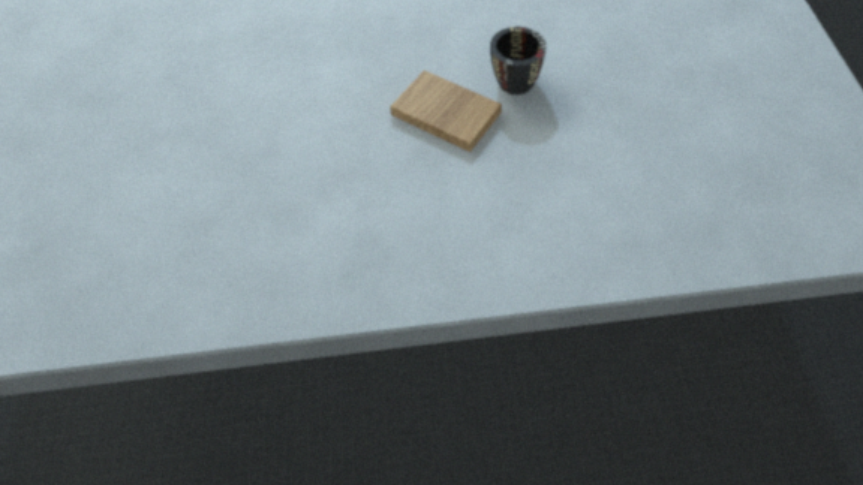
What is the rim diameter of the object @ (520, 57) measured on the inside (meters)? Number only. 0.04
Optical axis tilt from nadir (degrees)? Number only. 32
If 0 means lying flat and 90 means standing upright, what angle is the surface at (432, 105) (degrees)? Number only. 0
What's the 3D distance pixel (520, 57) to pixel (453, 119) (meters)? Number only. 0.09
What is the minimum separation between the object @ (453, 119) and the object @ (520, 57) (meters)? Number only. 0.02
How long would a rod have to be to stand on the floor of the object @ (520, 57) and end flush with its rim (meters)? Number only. 0.04
